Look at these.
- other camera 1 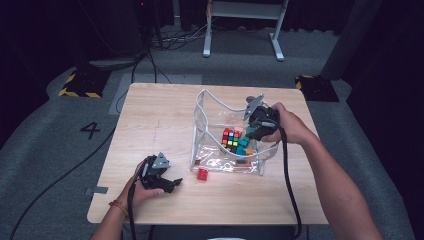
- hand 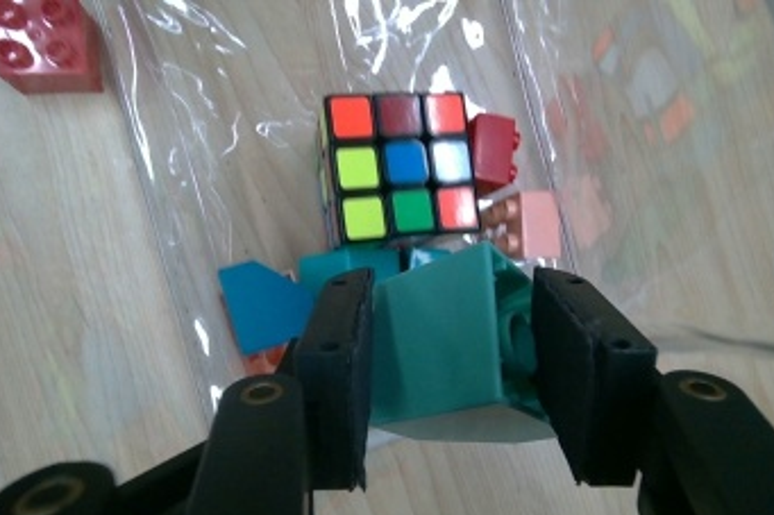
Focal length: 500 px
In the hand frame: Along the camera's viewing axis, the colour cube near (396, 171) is 0.184 m out.
